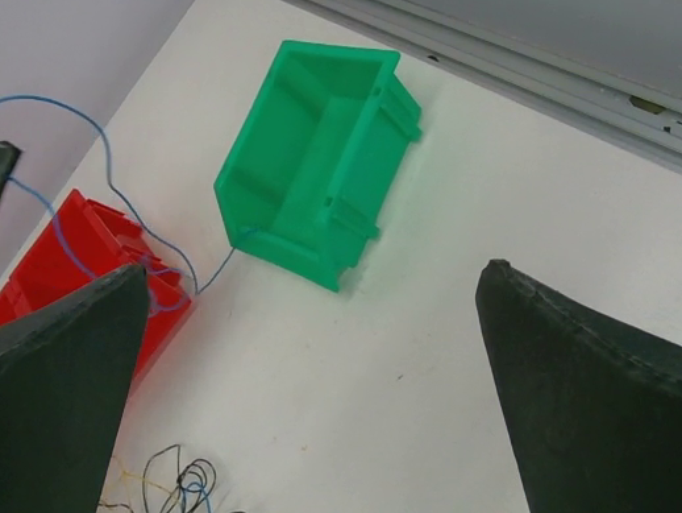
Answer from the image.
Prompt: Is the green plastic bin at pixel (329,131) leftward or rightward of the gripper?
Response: Right.

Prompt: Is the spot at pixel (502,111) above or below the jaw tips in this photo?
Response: Above.

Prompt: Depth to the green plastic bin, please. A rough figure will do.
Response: Approximately 54 centimetres.

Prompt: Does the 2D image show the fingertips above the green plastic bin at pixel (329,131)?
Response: No.

